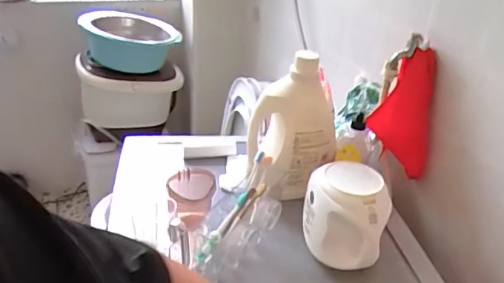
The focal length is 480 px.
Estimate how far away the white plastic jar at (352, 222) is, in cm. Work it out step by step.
Endpoints: (346, 161), (346, 270)
True size ≈ 19.6 cm
Apparent size = 270 − 161 = 109 px
Depth = focal length × true size / apparent size = 480 × 19.6 / 109 = 86.3 cm
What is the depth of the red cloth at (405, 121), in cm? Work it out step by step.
Endpoints: (422, 49), (408, 177)
True size ≈ 27.9 cm
Apparent size = √((422 − 408)² + (177 − 49)²) = 129 px
Depth = focal length × true size / apparent size = 480 × 27.9 / 129 = 103.8 cm
